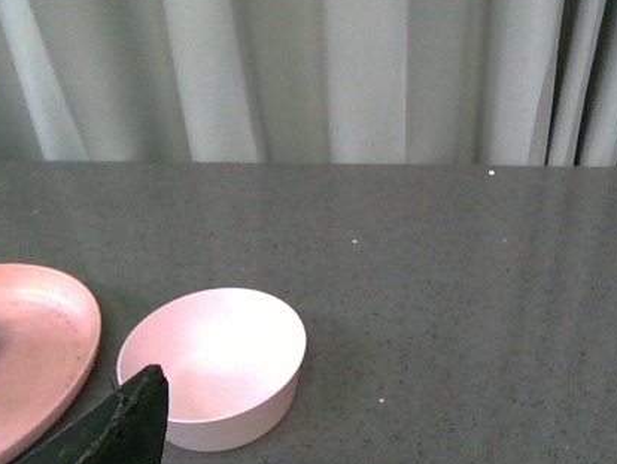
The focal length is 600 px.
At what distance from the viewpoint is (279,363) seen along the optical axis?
1.399 ft

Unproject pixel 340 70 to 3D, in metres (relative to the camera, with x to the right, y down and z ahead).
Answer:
(0.037, -0.179, 0.665)

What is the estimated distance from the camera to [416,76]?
2.130ft

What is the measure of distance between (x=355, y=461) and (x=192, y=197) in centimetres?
39.3

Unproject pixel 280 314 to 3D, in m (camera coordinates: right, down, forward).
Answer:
(-0.019, 0.059, 0.429)

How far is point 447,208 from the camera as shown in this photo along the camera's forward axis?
2.053 feet

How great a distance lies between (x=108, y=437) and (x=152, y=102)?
0.718m

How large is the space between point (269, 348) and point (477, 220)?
0.909 feet

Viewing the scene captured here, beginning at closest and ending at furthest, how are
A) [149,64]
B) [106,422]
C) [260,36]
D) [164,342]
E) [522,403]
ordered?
[106,422] < [522,403] < [164,342] < [260,36] < [149,64]

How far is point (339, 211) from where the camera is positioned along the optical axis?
2.067ft

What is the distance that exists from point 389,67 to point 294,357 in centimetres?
36.9

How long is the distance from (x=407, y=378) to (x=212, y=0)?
450 mm

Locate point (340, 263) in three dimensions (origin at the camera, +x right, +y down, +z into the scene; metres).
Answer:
(0.030, 0.029, 0.545)

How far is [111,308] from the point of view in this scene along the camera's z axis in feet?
1.674

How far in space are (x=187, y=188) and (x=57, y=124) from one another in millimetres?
196

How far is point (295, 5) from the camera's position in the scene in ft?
2.126

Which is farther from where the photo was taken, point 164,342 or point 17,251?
point 17,251

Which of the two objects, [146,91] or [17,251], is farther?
[146,91]

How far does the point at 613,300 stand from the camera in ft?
1.556

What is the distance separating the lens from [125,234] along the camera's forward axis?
2.009 feet

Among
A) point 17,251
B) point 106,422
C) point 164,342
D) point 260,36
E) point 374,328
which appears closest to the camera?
point 106,422

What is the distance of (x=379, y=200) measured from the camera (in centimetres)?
64.7
